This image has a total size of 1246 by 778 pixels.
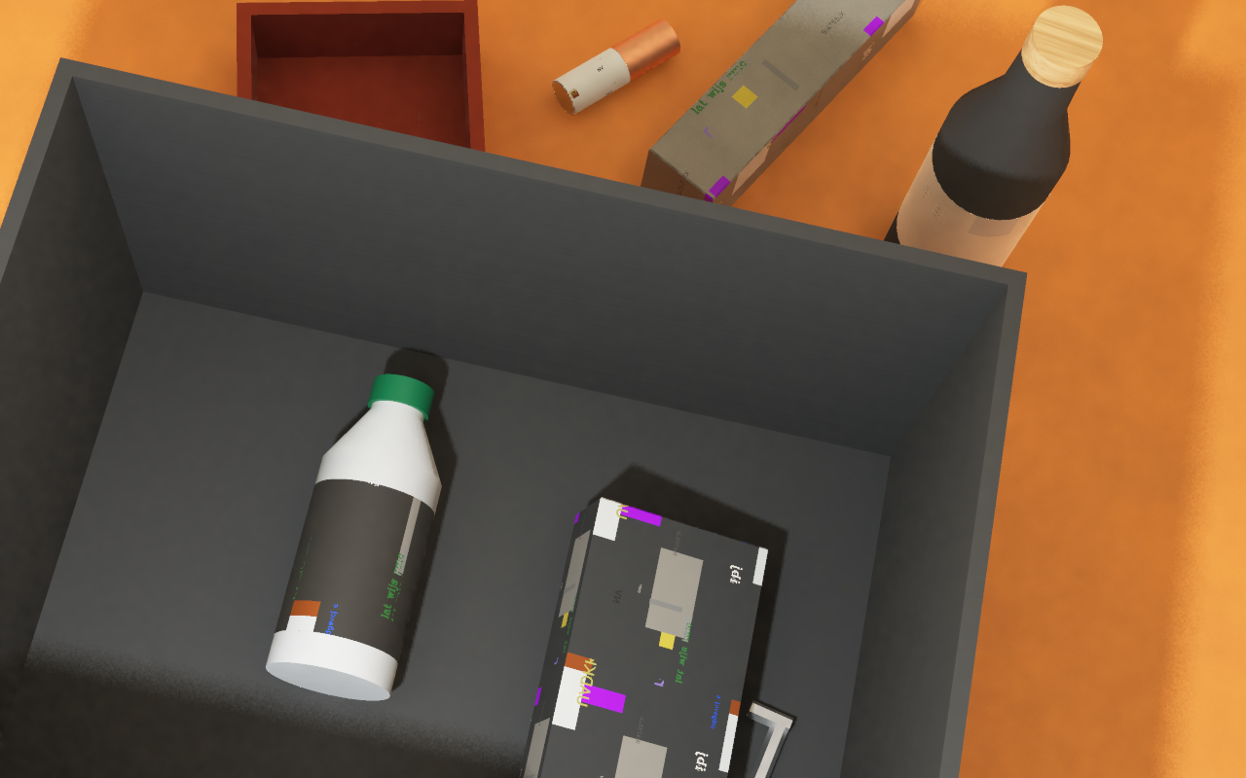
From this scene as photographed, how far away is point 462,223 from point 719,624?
8.93 inches

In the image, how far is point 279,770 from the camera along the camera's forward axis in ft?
3.025

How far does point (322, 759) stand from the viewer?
0.926 m

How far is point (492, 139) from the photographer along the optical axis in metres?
1.051

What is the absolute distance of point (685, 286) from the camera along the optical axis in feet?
2.842

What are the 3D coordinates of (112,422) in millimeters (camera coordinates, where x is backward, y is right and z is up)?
(-974, -250, -16)

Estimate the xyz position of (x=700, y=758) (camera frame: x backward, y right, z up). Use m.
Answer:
(-0.905, 0.035, -0.168)

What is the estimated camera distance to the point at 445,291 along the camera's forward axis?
3.030ft

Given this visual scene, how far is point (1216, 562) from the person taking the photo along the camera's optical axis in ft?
3.298

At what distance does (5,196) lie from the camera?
1014 mm

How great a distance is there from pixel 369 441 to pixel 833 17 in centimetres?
34.0

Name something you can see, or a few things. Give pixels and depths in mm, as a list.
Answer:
- bottle (361, 550): 903 mm

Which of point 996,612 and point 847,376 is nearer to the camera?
point 847,376

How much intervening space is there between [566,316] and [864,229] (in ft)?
0.684

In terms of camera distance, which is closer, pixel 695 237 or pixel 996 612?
pixel 695 237

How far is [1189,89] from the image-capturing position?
1103mm

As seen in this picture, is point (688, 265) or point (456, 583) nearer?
point (688, 265)

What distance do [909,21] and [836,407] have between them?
261 mm
